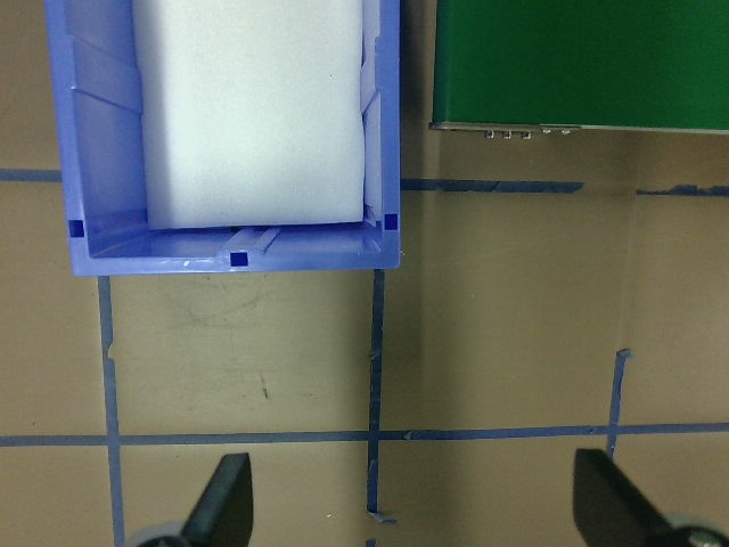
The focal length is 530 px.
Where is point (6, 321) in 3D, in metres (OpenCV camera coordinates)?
(-0.321, 0.042, 0.466)

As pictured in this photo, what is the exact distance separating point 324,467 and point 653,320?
35.2 cm

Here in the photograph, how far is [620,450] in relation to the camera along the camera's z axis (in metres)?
0.538

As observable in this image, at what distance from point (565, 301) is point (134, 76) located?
1.366 feet

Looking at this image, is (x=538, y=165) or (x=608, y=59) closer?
(x=608, y=59)

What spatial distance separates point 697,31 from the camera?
1.292ft

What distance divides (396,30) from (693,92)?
247 millimetres

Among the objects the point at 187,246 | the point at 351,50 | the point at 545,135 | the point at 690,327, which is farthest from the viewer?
the point at 690,327

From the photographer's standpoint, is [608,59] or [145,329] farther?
[145,329]

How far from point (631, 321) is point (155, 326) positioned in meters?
0.450

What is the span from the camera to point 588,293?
0.503 meters

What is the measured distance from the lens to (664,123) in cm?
40.3

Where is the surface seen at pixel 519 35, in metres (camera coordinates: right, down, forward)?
(0.110, -0.174, 0.384)

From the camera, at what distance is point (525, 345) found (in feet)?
1.668

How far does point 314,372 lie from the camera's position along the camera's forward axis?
49.7 cm

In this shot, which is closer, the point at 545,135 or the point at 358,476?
the point at 545,135

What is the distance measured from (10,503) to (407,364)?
400 millimetres

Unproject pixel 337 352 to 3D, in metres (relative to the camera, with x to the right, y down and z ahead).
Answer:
(-0.029, 0.074, 0.495)

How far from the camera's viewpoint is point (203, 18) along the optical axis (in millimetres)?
401

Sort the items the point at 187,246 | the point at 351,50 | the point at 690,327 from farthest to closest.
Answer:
the point at 690,327 > the point at 351,50 > the point at 187,246

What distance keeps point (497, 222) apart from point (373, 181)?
0.156 metres

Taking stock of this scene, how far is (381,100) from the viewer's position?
324 mm

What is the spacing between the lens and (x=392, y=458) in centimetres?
52.0
